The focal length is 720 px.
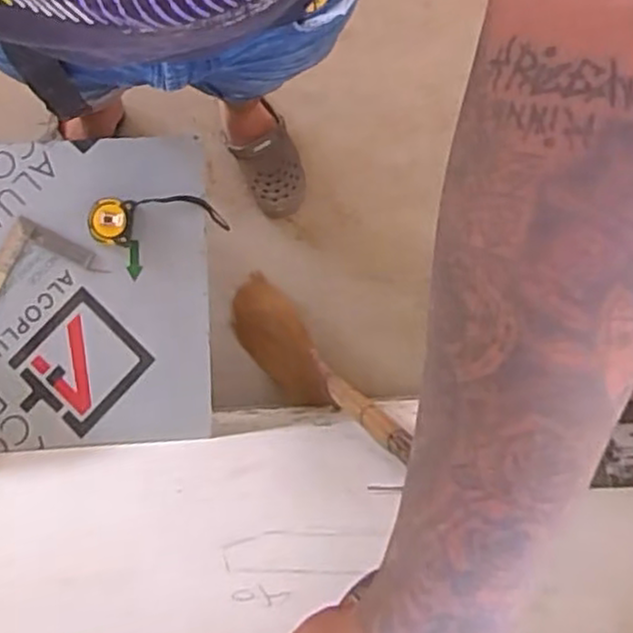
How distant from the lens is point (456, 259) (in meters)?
0.279

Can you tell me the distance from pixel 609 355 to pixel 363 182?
1.220 meters

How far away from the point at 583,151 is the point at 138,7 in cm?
20.9

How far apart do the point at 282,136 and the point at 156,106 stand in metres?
0.250

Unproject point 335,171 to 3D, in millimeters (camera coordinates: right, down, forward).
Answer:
(34, -294, 1431)

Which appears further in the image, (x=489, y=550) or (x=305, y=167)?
(x=305, y=167)

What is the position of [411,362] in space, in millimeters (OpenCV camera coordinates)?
(161, 70, 1394)

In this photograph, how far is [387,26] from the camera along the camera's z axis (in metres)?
1.449

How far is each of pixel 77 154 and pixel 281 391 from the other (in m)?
0.606

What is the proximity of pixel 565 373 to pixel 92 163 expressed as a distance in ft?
2.897

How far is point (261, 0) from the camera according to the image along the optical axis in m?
0.364

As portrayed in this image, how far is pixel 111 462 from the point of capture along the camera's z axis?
86.8 centimetres

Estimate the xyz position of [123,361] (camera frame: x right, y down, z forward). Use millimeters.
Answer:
(-280, 61, 1031)

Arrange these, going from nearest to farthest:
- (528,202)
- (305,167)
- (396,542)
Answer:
(528,202) → (396,542) → (305,167)

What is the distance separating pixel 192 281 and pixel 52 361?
23.1cm

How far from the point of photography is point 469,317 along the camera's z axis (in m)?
0.274

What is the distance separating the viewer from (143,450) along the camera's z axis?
3.024 ft

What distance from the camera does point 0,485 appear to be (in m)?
0.787

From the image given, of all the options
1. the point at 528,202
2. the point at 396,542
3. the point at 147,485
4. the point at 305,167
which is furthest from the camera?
the point at 305,167

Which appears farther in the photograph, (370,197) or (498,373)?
(370,197)

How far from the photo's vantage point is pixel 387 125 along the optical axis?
1.464m

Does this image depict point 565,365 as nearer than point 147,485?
Yes

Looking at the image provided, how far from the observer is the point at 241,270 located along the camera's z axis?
138.0 cm
